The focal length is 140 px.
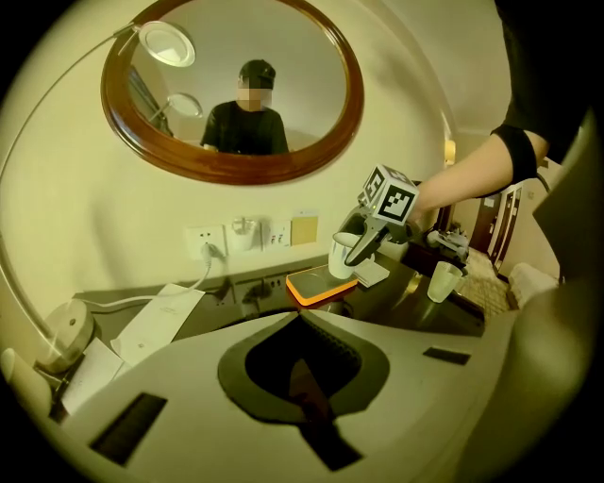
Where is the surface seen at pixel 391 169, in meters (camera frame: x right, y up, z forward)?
(0.165, 0.123, 0.210)

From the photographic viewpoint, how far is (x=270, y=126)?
29.8cm

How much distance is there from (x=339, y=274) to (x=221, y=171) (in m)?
0.37

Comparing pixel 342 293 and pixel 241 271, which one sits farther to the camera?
pixel 241 271

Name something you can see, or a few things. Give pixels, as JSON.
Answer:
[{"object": "pale cup", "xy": [443, 281]}]

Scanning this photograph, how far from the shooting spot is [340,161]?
1.460ft

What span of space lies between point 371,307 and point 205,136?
53.8 centimetres

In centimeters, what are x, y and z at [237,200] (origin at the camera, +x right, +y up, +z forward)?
(-14.9, 9.7, 33.6)

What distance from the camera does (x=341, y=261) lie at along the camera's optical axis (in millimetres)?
333

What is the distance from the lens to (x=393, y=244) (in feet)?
2.90

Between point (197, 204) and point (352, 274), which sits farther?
point (352, 274)

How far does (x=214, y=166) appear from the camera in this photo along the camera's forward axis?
26.4 centimetres

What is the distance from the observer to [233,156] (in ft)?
0.91

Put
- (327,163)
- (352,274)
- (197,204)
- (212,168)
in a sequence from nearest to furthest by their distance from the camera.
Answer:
(212,168) < (197,204) < (352,274) < (327,163)

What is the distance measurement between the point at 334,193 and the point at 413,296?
407 mm

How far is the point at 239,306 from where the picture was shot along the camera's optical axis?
0.28 m

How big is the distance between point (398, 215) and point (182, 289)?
48.4 cm

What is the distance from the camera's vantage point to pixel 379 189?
199 millimetres
